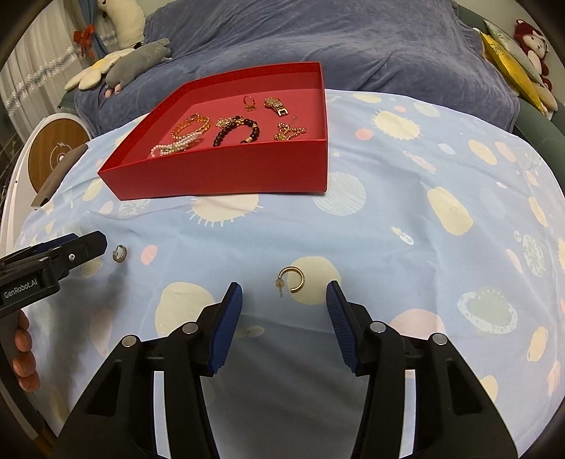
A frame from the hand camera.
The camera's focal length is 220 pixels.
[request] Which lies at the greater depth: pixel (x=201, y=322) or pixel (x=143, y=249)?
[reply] Pixel (x=143, y=249)
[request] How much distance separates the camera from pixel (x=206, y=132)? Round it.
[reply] Around 10 inches
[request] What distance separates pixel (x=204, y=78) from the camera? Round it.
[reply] Around 11 inches
